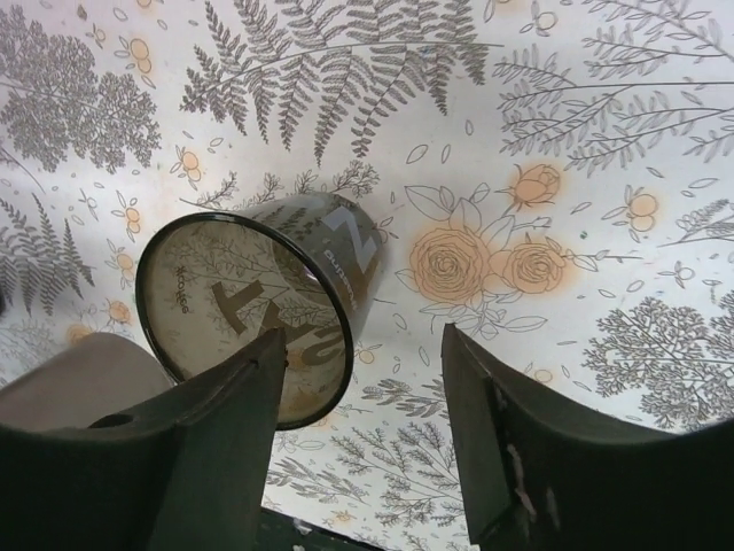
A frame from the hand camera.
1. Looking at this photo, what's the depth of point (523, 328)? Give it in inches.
9.0
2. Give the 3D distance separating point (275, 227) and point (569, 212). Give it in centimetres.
13.3
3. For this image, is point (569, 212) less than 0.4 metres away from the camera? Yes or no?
yes
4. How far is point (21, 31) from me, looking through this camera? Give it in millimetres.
251
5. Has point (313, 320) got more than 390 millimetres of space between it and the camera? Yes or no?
no
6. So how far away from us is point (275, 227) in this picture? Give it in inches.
5.7
